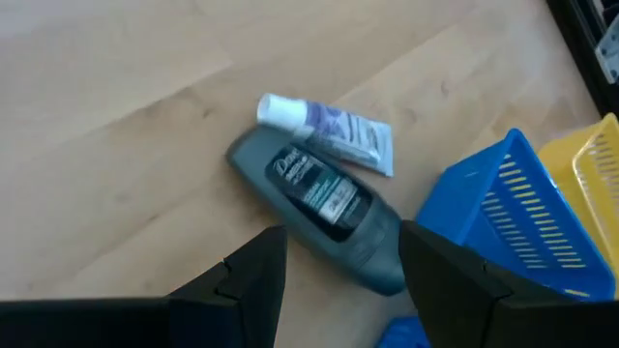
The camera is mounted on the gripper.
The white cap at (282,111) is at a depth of 6 inches.
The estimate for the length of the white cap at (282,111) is 1 inch.
